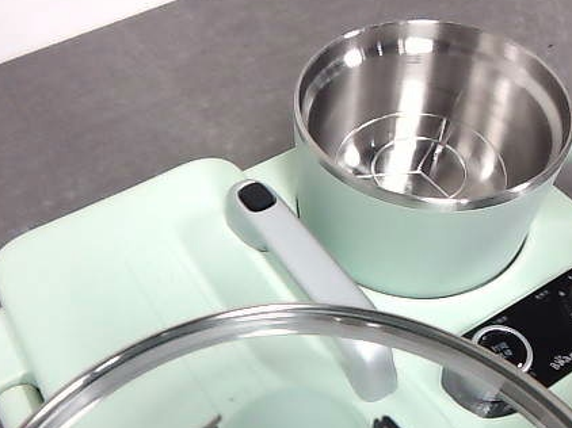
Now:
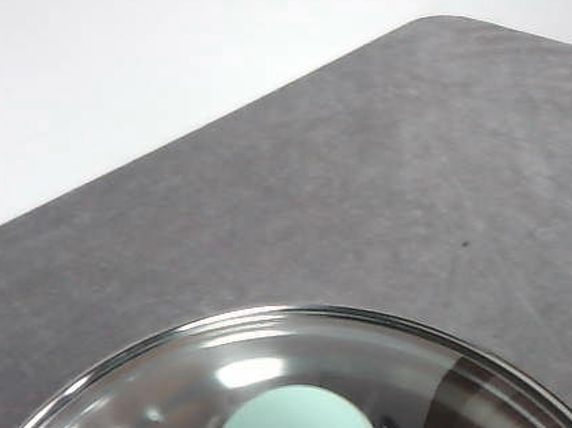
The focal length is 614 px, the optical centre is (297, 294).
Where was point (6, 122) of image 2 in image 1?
out of view
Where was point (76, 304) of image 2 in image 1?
[269, 45]
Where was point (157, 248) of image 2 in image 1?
[324, 17]
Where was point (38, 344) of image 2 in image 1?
[245, 65]
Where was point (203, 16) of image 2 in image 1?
out of view
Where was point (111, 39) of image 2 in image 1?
out of view
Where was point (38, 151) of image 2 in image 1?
out of view
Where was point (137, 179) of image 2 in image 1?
out of view
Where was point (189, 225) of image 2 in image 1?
[348, 4]
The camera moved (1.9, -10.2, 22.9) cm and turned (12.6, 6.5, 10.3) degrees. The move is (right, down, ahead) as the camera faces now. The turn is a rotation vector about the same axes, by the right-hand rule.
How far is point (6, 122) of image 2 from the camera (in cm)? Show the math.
Same point in image 1: out of view, so can't triangulate
Depth ≈ 46.1 cm
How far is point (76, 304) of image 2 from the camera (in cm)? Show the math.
Same point in image 1: (269, 45)
Lens distortion: small
Corrected for the turn = (269, 45) rotated by (-12.6, -6.5, -10.3) degrees = (172, 203)
Disparity in y = 203 − 304 = -101 px
Pixels from centre = 203 − 294 = -91 px
Depth = (focal length × move down − pixels from centre × move ahead) ÷ disparity = (614 × (-10.2) − (-91) × 22.9) ÷ (-101) = (-6262.8 − (-2083.9)) ÷ (-101) = -4178.9 ÷ (-101) = 41.4 cm
